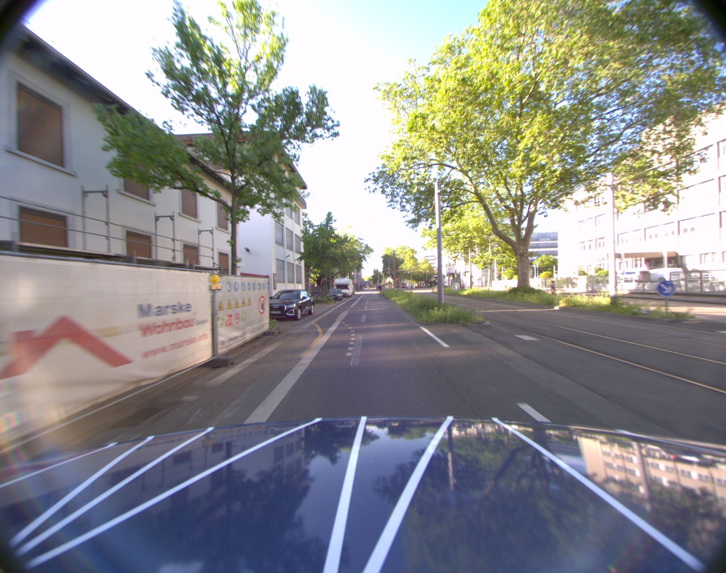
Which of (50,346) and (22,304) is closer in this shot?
(22,304)

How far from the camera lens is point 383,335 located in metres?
8.44

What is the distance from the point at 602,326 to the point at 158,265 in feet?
53.1

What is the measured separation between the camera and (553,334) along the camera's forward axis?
794 centimetres

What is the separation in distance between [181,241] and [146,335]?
34.1ft

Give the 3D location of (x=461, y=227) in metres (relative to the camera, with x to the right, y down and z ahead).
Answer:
(12.18, -7.78, 32.15)

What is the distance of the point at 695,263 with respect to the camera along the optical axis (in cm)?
3633

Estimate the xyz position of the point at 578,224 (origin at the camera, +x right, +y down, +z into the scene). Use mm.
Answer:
(40521, -12237, 48207)

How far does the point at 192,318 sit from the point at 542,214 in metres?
21.4

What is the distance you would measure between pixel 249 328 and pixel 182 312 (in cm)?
281

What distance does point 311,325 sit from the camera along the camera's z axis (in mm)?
11509

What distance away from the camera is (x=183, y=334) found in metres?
4.46

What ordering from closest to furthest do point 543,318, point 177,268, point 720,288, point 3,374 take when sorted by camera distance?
point 3,374, point 177,268, point 543,318, point 720,288

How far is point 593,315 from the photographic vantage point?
1153cm

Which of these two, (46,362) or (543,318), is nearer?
(46,362)

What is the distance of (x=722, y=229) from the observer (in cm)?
3357

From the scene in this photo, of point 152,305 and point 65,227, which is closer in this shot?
point 152,305

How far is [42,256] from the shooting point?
6.21 metres

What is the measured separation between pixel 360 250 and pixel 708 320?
3946 cm

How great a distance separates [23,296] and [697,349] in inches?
462

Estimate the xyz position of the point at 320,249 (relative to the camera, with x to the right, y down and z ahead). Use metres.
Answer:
(-4.05, -3.67, 23.72)

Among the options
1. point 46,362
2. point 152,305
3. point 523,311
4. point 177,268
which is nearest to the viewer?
point 46,362

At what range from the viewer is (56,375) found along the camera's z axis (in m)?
2.71
